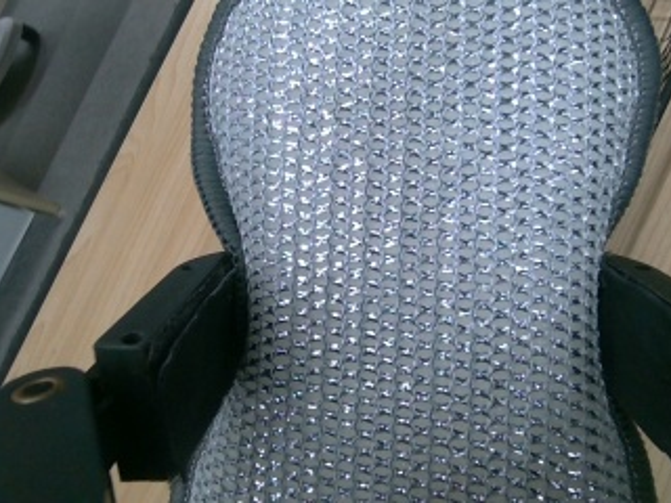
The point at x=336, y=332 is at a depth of 8.4 centimeters.
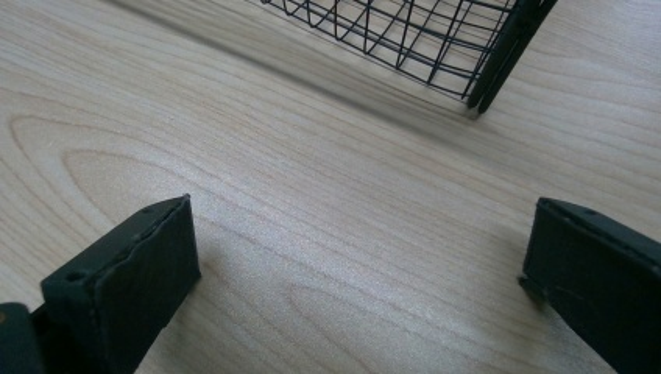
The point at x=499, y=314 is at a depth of 9.1 centimeters.
